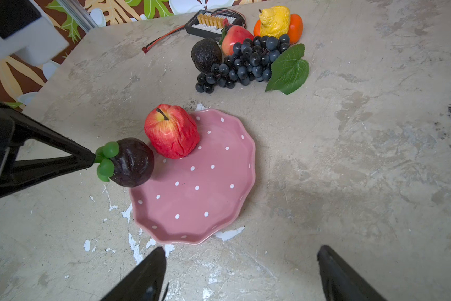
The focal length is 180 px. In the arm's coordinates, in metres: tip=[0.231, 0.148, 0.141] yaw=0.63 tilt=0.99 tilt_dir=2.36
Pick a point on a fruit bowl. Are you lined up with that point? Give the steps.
Fruit bowl: at (204, 191)
Spot straight below the gripper: (267, 261)
Gap right in the picture ≈ -0.082 m
Gap up in the picture ≈ 0.081 m
Picture right, in the arm's axes = (cos(yaw), sin(yaw)) = (cos(0.63), sin(0.63)) = (0.808, 0.589)
Picture up, in the arm's axes = (-sin(yaw), cos(yaw)) = (-0.589, 0.808)
Move = gap right * picture right + gap up * picture up = -0.082 * (0.808, 0.589) + 0.081 * (-0.589, 0.808) = (-0.114, 0.017) m
New position = tip + move = (0.231, 0.148) + (-0.114, 0.017) = (0.117, 0.165) m
Distance to move = sqrt((-0.114)^2 + 0.017^2) = 0.115 m
Lined up (within 0.02 m)? 0.115 >= 0.02, so no
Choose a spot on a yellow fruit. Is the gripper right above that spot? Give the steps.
Yellow fruit: at (275, 19)
Spot straight below the gripper: (267, 261)
Gap right in the picture ≈ 0.043 m
Gap up in the picture ≈ 0.325 m
Picture right, in the arm's axes = (cos(yaw), sin(yaw)) = (cos(0.63), sin(0.63)) = (0.808, 0.589)
Picture up, in the arm's axes = (-sin(yaw), cos(yaw)) = (-0.589, 0.808)
Move = gap right * picture right + gap up * picture up = 0.043 * (0.808, 0.589) + 0.325 * (-0.589, 0.808) = (-0.157, 0.288) m
New position = tip + move = (0.231, 0.148) + (-0.157, 0.288) = (0.074, 0.436) m
Distance to move = sqrt((-0.157)^2 + 0.288^2) = 0.328 m
Lined up (within 0.02 m)? 0.328 >= 0.02, so no
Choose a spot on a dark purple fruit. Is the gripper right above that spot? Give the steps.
Dark purple fruit: at (133, 162)
Spot straight below the gripper: (267, 261)
Gap right in the picture ≈ -0.149 m
Gap up in the picture ≈ 0.099 m
Picture right, in the arm's axes = (cos(yaw), sin(yaw)) = (cos(0.63), sin(0.63)) = (0.808, 0.589)
Picture up, in the arm's axes = (-sin(yaw), cos(yaw)) = (-0.589, 0.808)
Move = gap right * picture right + gap up * picture up = -0.149 * (0.808, 0.589) + 0.099 * (-0.589, 0.808) = (-0.179, -0.008) m
New position = tip + move = (0.231, 0.148) + (-0.179, -0.008) = (0.052, 0.140) m
Distance to move = sqrt((-0.179)^2 + (-0.008)^2) = 0.179 m
Lined up (within 0.02 m)? 0.179 >= 0.02, so no
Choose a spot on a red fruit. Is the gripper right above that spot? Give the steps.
Red fruit: at (234, 38)
Spot straight below the gripper: (267, 261)
Gap right in the picture ≈ -0.031 m
Gap up in the picture ≈ 0.336 m
Picture right, in the arm's axes = (cos(yaw), sin(yaw)) = (cos(0.63), sin(0.63)) = (0.808, 0.589)
Picture up, in the arm's axes = (-sin(yaw), cos(yaw)) = (-0.589, 0.808)
Move = gap right * picture right + gap up * picture up = -0.031 * (0.808, 0.589) + 0.336 * (-0.589, 0.808) = (-0.223, 0.253) m
New position = tip + move = (0.231, 0.148) + (-0.223, 0.253) = (0.008, 0.401) m
Distance to move = sqrt((-0.223)^2 + 0.253^2) = 0.337 m
Lined up (within 0.02 m)? 0.337 >= 0.02, so no
